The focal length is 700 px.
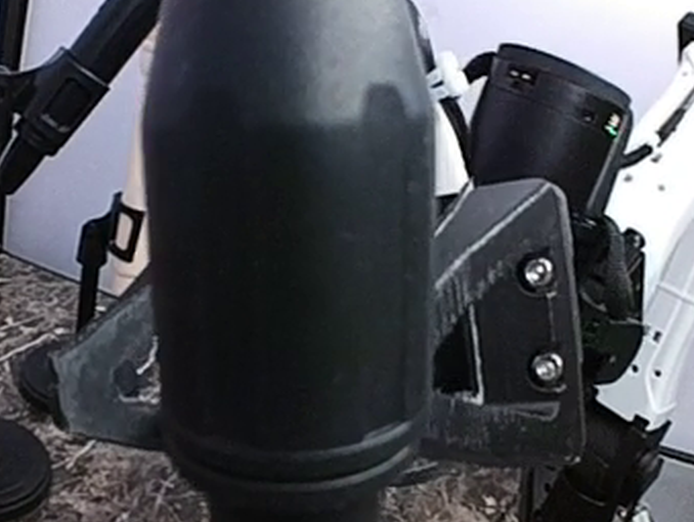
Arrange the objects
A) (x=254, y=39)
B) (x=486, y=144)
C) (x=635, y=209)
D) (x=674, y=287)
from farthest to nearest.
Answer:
(x=674, y=287)
(x=635, y=209)
(x=486, y=144)
(x=254, y=39)

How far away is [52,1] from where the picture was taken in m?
0.771

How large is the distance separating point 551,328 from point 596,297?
0.477 ft

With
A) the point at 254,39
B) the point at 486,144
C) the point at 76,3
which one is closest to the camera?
the point at 254,39

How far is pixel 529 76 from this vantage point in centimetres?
24.0

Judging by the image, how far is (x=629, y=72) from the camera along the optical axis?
0.650 meters

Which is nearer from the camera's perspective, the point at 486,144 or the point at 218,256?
the point at 218,256

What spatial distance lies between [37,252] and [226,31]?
0.927 metres

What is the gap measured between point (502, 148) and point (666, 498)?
0.582m

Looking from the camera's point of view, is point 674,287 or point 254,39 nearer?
point 254,39

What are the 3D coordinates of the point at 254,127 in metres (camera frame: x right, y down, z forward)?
(-0.006, -0.009, 0.049)

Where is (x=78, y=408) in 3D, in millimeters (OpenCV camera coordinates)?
(-57, 32, 140)

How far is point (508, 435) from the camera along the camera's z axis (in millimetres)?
131

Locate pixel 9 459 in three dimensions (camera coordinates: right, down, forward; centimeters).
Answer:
(-25.1, 15.1, 47.1)

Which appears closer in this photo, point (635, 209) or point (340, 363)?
point (340, 363)

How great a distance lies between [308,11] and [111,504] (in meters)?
0.512

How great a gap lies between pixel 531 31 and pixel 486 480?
436 mm

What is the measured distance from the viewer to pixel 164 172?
2.05 inches

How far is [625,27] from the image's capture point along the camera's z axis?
63.8 cm

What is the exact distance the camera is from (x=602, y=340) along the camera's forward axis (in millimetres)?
280

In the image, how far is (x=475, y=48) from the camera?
680 mm

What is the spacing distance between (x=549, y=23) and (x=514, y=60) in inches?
18.22

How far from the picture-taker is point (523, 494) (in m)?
0.628
